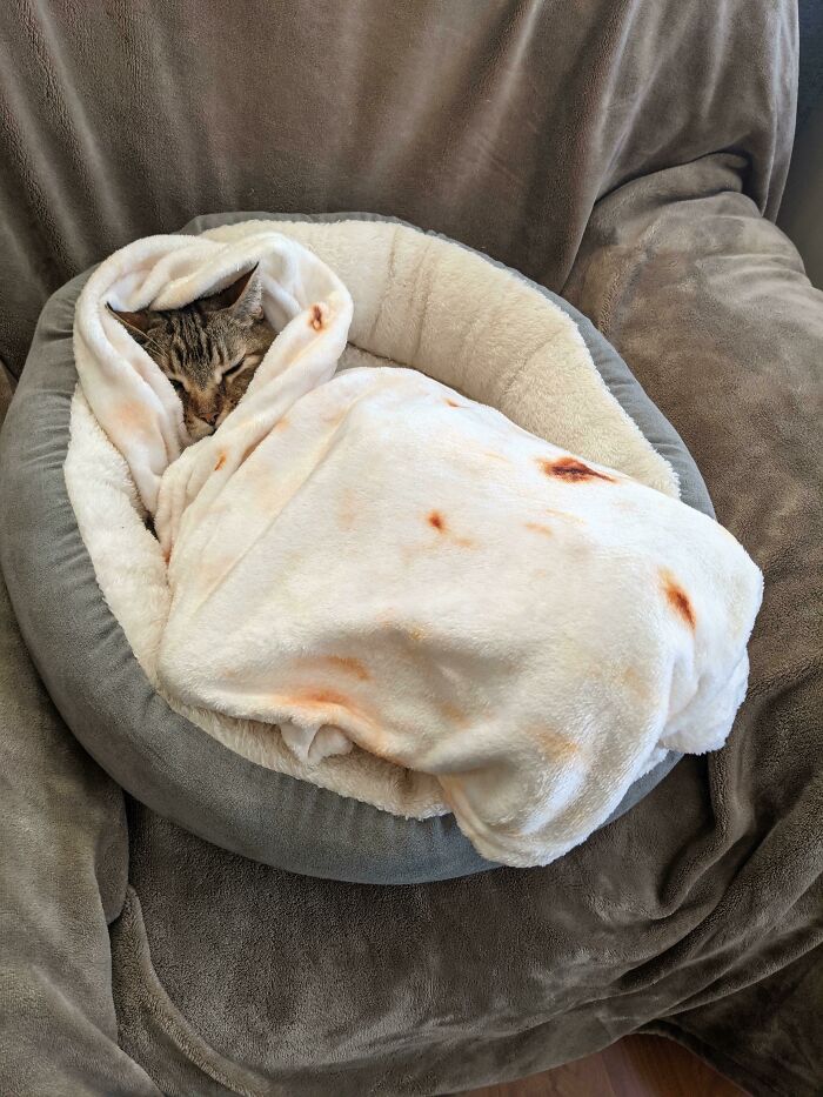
[INFO] width across the cat wrapped in blanket (centimeters): 13.2
[INFO] sensor-to-cat wrapped in blanket distance (centimeters): 76.1
